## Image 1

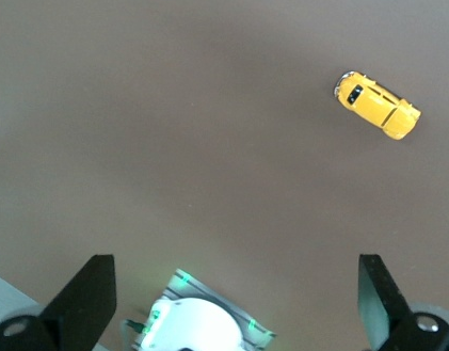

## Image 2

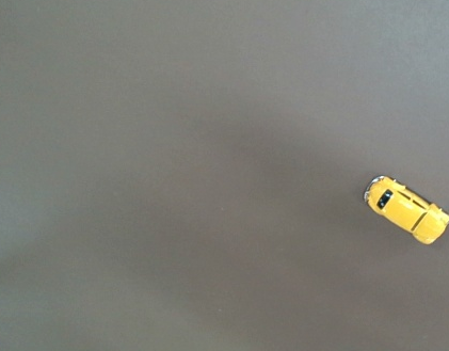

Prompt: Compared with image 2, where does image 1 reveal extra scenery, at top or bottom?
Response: bottom

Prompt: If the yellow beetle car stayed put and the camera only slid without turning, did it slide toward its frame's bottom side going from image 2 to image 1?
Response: yes

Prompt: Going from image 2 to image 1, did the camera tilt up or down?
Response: down

